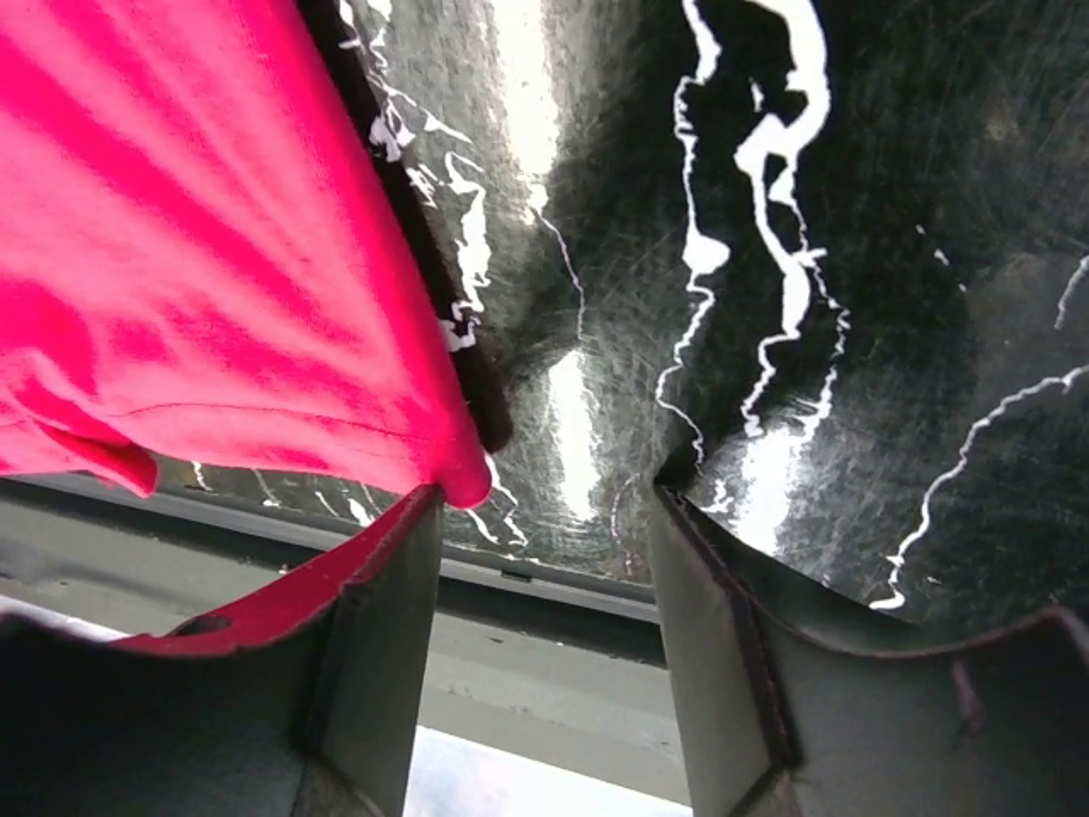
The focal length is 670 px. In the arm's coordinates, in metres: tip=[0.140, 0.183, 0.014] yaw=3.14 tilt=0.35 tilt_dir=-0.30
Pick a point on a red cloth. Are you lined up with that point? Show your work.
Red cloth: at (213, 298)
Going straight down, the gripper lands at: (556, 473)
Gap right in the picture ≈ -0.071 m
Gap up in the picture ≈ 0.041 m
Picture right, in the arm's axes = (cos(yaw), sin(yaw)) = (cos(3.14), sin(3.14)) = (-1.000, 0.002)
Picture up, in the arm's axes = (-sin(yaw), cos(yaw)) = (-0.002, -1.000)
Move = gap right × picture right + gap up × picture up = -0.071 × (-1.000, 0.002) + 0.041 × (-0.002, -1.000) = (0.071, -0.041) m
Target = tip + move = (0.140, 0.183) + (0.071, -0.041) = (0.211, 0.142) m
Length of the move = √(0.071² + (-0.041)²) = 0.082 m
Lined up (within 0.02 m)? 0.082 ≥ 0.02, so no
